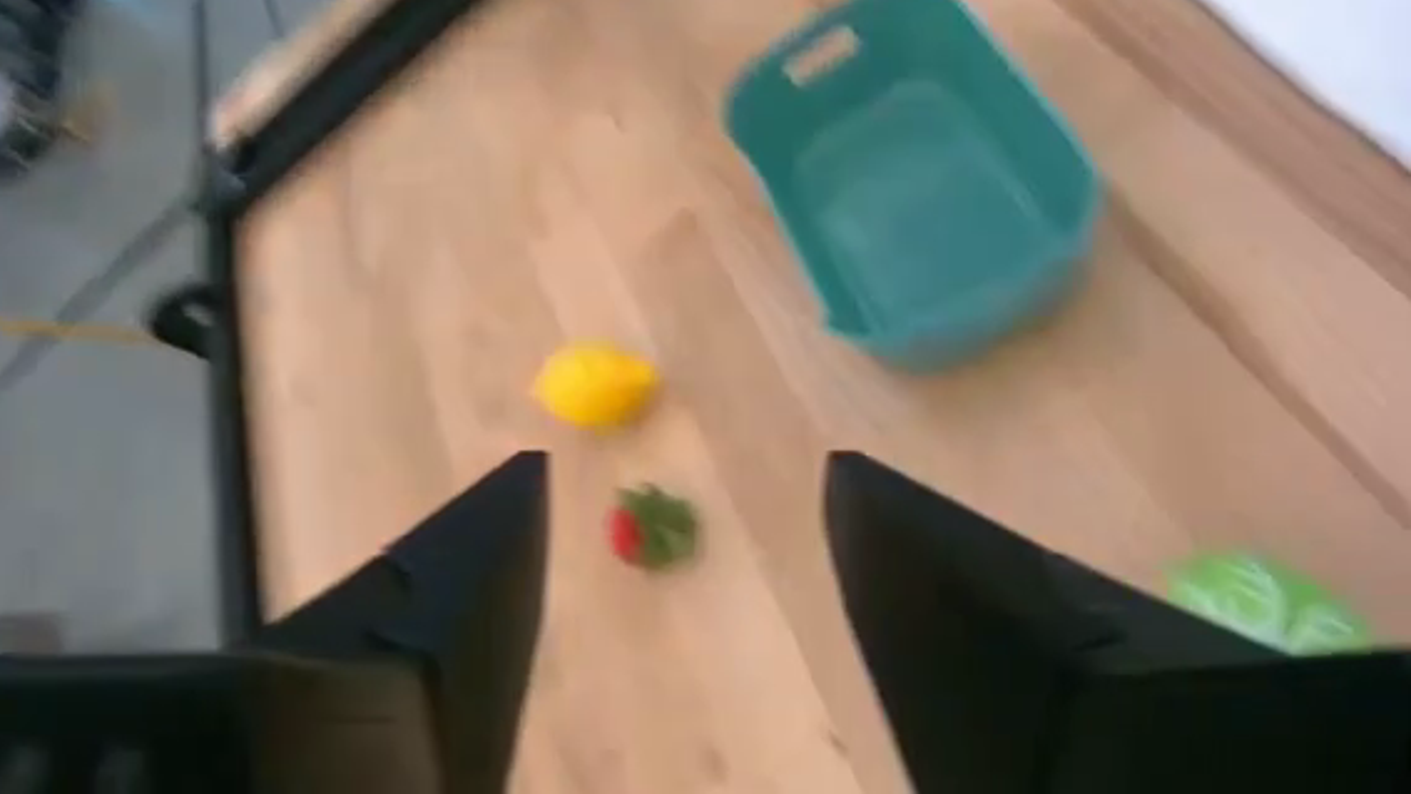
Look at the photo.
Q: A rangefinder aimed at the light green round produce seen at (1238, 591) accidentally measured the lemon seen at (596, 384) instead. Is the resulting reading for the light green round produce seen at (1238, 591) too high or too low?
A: Too high.
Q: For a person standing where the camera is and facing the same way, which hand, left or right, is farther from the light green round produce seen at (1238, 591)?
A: Left.
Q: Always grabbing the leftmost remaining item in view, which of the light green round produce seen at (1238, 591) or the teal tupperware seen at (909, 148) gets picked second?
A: The light green round produce.
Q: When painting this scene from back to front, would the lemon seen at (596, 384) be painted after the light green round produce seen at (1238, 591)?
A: No.
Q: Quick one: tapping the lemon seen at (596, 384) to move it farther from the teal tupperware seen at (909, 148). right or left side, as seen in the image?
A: Right.
